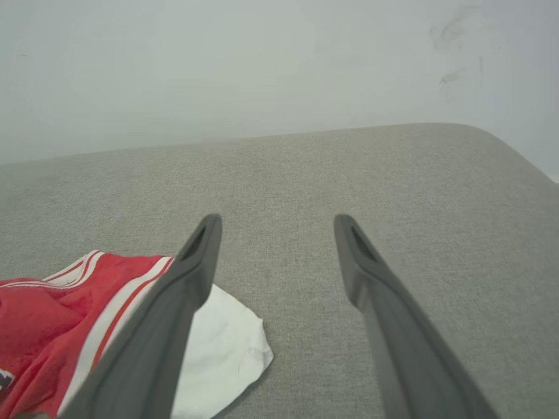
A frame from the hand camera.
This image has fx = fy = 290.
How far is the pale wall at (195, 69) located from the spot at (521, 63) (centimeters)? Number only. 65.1
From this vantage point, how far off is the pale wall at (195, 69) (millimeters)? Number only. 558
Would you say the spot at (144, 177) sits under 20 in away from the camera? Yes.
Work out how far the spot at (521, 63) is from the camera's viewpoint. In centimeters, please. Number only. 55.1
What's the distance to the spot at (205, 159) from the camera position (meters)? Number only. 0.423
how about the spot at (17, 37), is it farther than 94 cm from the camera No.
